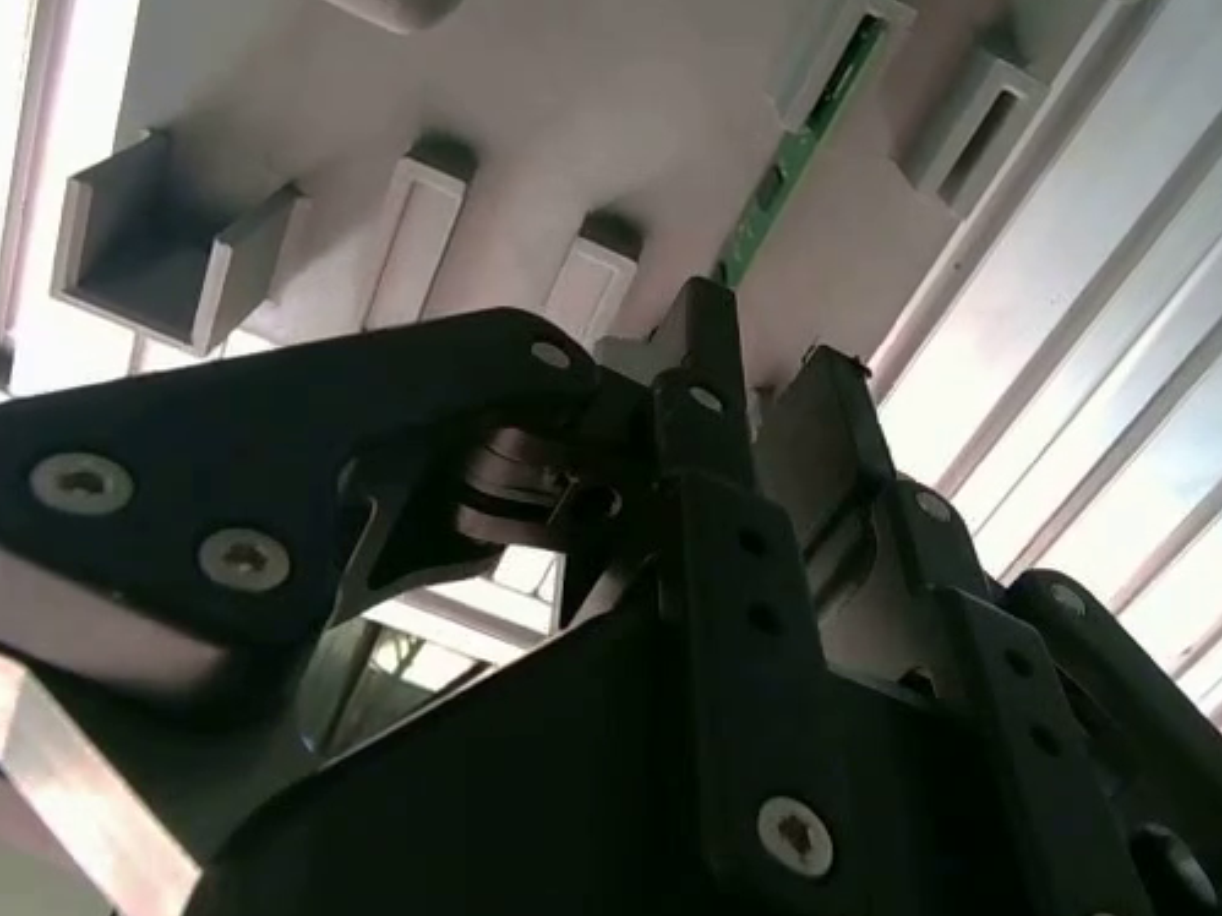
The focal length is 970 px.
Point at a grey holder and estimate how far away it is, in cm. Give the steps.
Location: (153, 263)
Endpoints: (67, 198), (271, 282)
Size in the image = √((271 - 67)² + (282 - 198)²) = 221 px
Real size ≈ 5.1 cm
Depth = focal length · real size / size in the image = 970 · 5.1 / 221 = 22.4 cm
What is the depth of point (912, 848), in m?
0.077
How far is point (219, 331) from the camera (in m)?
0.240
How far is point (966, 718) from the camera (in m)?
0.087
